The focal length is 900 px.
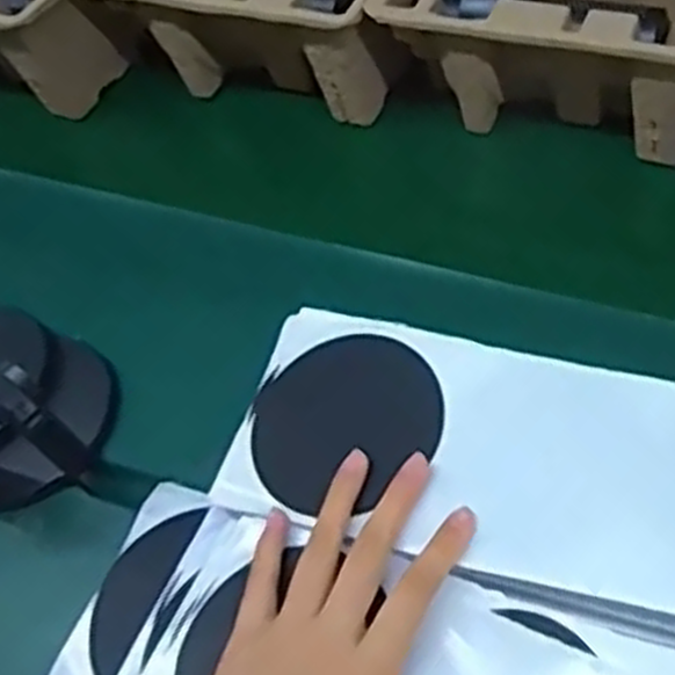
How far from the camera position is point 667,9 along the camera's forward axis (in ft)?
1.783

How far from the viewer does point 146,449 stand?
2.016 ft

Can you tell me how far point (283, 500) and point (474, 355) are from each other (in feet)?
0.378

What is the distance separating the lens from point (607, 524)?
16.19 inches

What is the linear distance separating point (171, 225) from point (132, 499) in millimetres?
195

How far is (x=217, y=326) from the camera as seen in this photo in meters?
0.617

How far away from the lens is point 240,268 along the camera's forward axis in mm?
619

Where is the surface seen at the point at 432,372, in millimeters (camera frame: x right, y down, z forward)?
(50, 16, 467)

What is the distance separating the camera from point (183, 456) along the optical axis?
60.6cm

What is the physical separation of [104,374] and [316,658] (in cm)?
23.7

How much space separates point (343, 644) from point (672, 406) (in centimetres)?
18.2

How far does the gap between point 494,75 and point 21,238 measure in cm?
34.8

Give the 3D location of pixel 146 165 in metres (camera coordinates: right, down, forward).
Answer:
(-0.178, -0.170, 0.885)

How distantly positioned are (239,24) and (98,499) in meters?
0.316

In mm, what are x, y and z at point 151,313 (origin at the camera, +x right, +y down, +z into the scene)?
(-119, -21, 635)

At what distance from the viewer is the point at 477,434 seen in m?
0.443

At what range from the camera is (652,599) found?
0.389 meters

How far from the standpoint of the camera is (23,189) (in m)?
0.681
